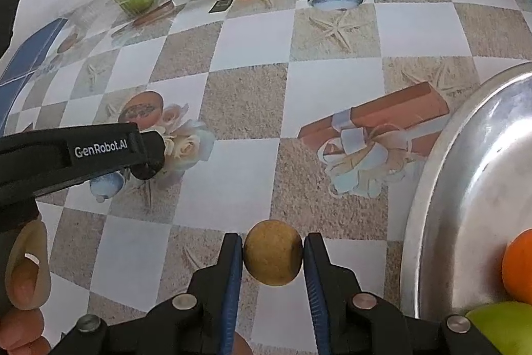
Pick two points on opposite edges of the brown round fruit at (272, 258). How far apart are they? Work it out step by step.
Physical size ≈ 2.6 cm
Edges: (272, 219), (272, 286)
Apparent size = 286 - 219 = 67 px
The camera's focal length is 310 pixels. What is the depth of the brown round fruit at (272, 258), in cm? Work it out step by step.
Depth = focal length · physical size / apparent size = 310 · 2.6 / 67 = 12.0 cm
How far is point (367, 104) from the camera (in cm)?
18.6
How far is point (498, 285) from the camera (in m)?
0.118
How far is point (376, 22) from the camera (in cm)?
21.0
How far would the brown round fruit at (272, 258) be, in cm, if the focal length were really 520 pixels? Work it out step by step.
Depth = focal length · physical size / apparent size = 520 · 2.6 / 67 = 20.2 cm
